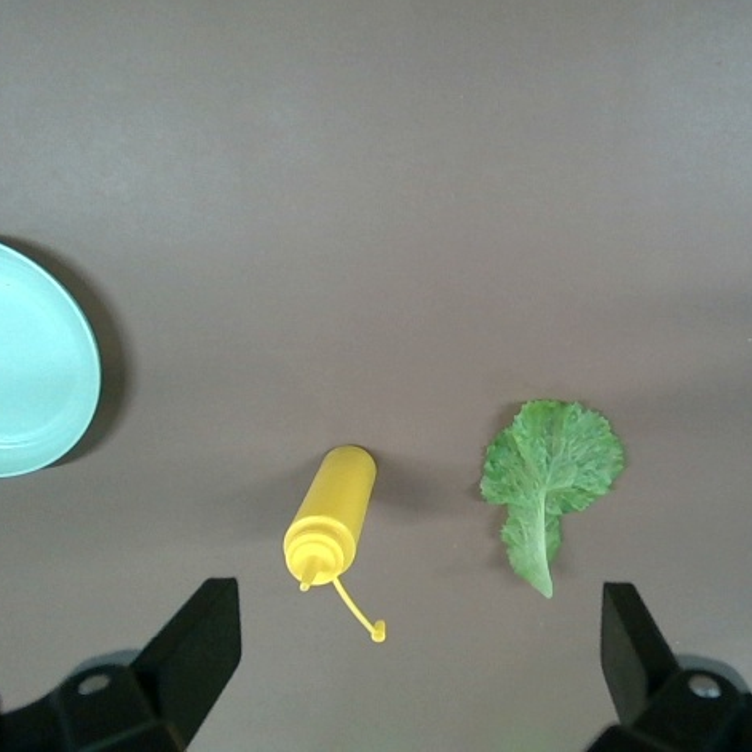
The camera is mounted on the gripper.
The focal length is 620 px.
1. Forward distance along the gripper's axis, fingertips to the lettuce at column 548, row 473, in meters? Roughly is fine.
Roughly 0.35 m.
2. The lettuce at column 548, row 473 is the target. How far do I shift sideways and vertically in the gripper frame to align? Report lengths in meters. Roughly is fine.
It's 0.08 m to the right and 0.07 m down.
